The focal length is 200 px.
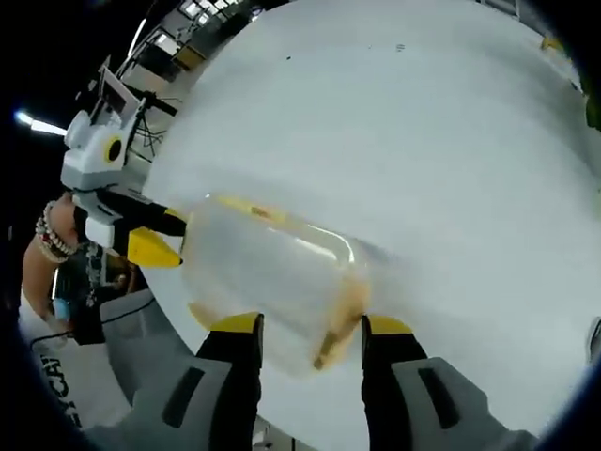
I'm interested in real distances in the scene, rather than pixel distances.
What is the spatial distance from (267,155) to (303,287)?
173 millimetres

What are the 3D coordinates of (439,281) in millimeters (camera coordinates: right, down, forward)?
(114, 46, 142)

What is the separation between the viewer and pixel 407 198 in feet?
0.55

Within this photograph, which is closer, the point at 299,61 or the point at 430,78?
the point at 430,78

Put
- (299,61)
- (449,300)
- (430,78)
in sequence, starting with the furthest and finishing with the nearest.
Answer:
1. (299,61)
2. (430,78)
3. (449,300)

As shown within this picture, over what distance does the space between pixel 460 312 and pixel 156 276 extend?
0.55m

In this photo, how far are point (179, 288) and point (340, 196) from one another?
1.059ft

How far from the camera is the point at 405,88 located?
0.18 meters

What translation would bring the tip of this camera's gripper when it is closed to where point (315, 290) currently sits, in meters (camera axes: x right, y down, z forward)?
(-0.004, 0.006, 0.062)

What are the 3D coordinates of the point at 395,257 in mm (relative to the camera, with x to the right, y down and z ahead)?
(77, 26, 163)

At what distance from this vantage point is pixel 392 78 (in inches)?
7.36

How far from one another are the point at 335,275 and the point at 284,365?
12.6 cm

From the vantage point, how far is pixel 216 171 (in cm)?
29.5

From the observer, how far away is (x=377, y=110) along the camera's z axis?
0.625 ft

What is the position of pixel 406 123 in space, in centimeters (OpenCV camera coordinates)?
(10.5, -11.3, 17.4)

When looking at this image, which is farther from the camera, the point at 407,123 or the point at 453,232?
the point at 407,123

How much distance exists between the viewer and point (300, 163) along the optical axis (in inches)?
8.77

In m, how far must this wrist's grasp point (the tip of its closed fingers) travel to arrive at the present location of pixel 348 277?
0.06

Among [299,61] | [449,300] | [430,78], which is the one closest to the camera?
[449,300]

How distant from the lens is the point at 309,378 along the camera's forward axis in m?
0.17

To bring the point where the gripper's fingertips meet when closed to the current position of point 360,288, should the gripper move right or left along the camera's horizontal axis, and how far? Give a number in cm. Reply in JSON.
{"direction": "right", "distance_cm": 3.6}

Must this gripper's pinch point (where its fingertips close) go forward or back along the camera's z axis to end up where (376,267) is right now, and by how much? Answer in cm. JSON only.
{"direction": "forward", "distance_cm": 4.2}

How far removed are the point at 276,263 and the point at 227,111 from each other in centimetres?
31.9

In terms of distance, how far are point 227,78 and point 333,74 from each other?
330mm

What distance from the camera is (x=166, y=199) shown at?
37.6 centimetres

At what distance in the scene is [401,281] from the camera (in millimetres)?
157
